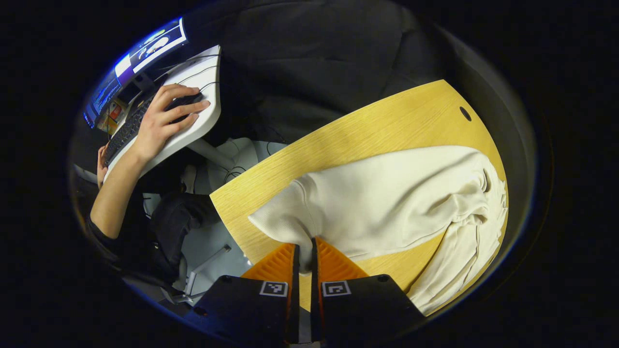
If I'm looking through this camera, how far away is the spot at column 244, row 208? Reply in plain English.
The camera sees the spot at column 244, row 208 at a depth of 16.5 centimetres.
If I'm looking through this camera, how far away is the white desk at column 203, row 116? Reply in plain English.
The camera sees the white desk at column 203, row 116 at a depth of 18.0 centimetres.
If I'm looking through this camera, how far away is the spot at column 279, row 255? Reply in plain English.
The camera sees the spot at column 279, row 255 at a depth of 10.3 centimetres.
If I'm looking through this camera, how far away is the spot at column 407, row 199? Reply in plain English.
The camera sees the spot at column 407, row 199 at a depth of 15.7 centimetres.
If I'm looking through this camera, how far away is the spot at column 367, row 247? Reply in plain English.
The camera sees the spot at column 367, row 247 at a depth of 15.0 centimetres.
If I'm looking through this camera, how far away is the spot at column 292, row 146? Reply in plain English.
The camera sees the spot at column 292, row 146 at a depth of 18.4 centimetres.
